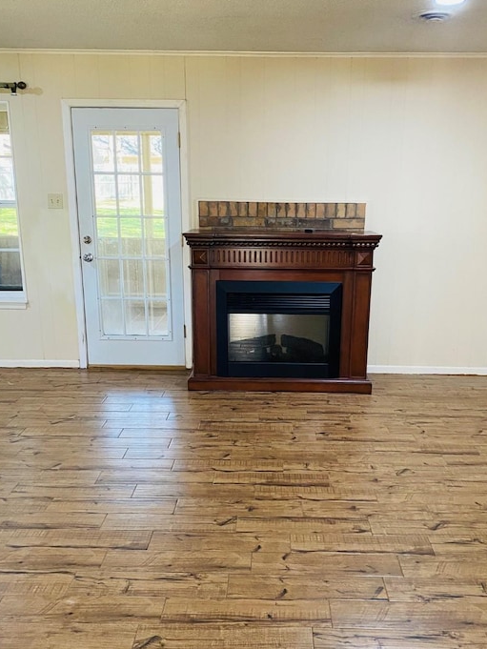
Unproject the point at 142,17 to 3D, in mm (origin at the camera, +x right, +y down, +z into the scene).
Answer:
(-596, -1814, 3289)

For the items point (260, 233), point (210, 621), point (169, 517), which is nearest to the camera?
point (210, 621)

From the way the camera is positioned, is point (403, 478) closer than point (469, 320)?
Yes

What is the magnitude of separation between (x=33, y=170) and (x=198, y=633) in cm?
368

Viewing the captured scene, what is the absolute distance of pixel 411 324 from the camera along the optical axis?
4.29 meters

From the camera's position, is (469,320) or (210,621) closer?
(210,621)

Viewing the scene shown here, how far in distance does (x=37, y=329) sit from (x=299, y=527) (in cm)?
307

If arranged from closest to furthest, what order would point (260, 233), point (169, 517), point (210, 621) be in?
point (210, 621)
point (169, 517)
point (260, 233)

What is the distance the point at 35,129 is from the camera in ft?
13.7

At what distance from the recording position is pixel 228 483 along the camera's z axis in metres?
2.59

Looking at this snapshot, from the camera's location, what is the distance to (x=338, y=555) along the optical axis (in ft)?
6.69

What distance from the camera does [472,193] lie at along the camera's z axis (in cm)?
412

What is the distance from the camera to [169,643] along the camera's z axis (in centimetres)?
162

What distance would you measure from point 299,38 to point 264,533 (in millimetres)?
3105

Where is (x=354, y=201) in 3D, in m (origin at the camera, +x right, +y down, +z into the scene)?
(0.86, -0.95, 4.16)

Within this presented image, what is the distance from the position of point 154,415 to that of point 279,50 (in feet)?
8.90

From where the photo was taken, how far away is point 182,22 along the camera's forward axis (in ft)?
11.0

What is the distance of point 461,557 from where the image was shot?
79.9 inches

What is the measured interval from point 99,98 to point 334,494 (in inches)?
131

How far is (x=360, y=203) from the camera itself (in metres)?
4.16

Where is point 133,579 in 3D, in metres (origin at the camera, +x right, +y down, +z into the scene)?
(-0.40, 0.93, 1.91)

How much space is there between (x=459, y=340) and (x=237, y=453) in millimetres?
2346

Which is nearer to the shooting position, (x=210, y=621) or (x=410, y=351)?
(x=210, y=621)
